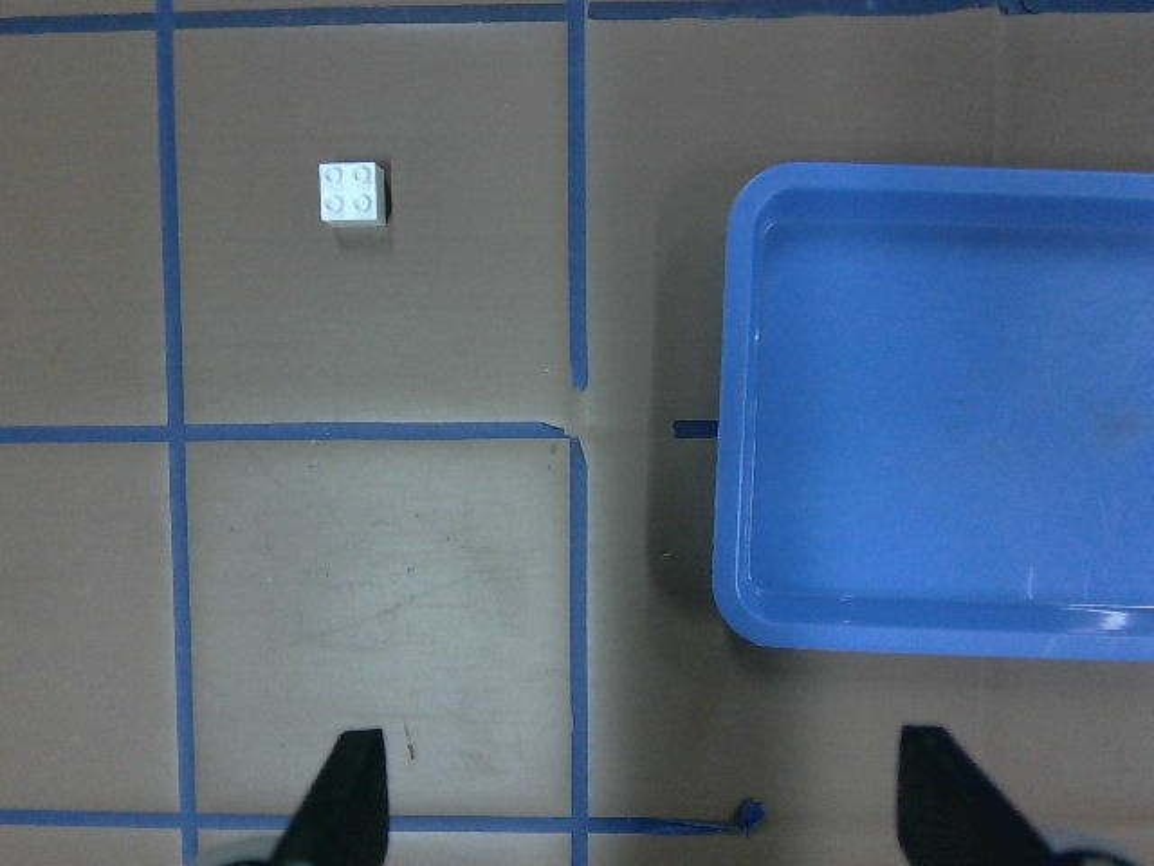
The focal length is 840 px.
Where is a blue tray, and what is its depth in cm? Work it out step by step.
Pixel: (934, 437)
Edges: (932, 652), (947, 168)
Apparent span = √((947 - 932)² + (652 - 168)²) = 484 px
True span ≈ 26.4 cm
Depth = focal length × true span / apparent span = 840 × 26.4 / 484 = 45.8 cm
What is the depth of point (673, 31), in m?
0.48
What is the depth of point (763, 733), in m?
0.50
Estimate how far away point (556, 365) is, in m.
0.49
